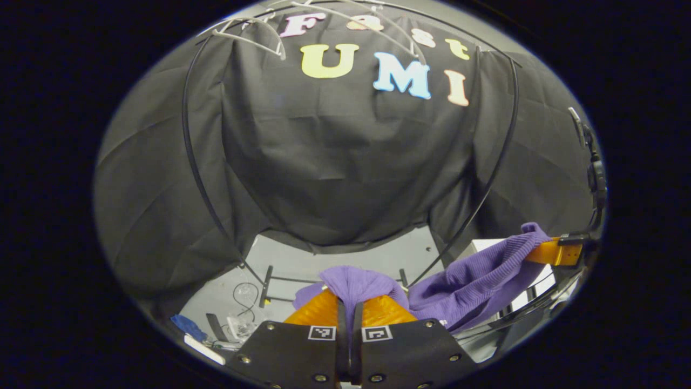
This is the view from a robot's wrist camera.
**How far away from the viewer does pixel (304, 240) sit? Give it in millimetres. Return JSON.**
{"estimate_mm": 1175}

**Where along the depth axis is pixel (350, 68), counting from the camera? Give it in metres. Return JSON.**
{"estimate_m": 0.653}

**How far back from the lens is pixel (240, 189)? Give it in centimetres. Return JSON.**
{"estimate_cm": 93.1}

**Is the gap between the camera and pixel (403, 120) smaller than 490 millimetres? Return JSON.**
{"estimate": false}

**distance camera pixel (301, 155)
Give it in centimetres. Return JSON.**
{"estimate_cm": 82.5}

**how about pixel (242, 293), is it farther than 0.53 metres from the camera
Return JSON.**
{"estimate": true}

